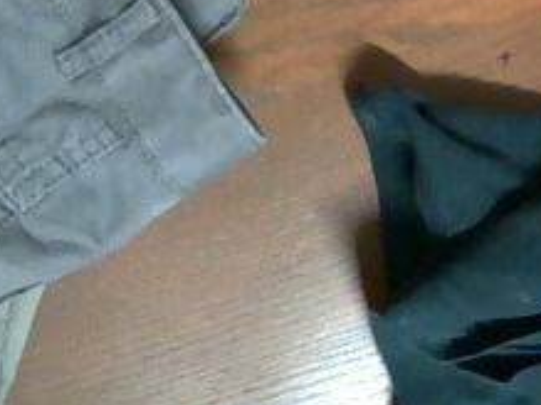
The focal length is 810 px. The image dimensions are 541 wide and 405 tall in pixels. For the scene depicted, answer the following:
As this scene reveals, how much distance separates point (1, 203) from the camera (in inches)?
11.68

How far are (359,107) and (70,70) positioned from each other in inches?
4.83

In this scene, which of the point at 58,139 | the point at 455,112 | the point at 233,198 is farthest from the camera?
the point at 233,198

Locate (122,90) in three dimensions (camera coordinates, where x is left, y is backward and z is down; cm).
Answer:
(5.3, -29.7, -4.2)

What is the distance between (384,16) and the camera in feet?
1.175

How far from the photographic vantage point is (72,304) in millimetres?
369

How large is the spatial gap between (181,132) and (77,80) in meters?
0.043

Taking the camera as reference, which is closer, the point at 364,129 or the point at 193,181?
the point at 193,181

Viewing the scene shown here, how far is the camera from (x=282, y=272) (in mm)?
369

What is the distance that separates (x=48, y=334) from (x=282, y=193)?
12.0 centimetres

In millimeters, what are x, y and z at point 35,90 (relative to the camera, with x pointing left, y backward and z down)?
(84, -298, -41)

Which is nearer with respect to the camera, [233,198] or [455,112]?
[455,112]

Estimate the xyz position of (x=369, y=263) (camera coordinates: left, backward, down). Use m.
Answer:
(-0.046, -0.368, 0.027)

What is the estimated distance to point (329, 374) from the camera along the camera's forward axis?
373 millimetres

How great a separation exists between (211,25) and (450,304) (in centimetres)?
15.0

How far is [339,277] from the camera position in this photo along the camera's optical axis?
0.369m

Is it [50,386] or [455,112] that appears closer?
[455,112]

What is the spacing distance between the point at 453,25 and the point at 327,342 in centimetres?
15.6

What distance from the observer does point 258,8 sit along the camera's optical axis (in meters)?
0.358

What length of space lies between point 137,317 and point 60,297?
0.113ft

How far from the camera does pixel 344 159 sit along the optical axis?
364mm

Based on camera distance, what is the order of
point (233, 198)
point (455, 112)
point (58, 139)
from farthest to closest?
point (233, 198), point (455, 112), point (58, 139)

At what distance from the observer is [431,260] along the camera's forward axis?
34.0 cm
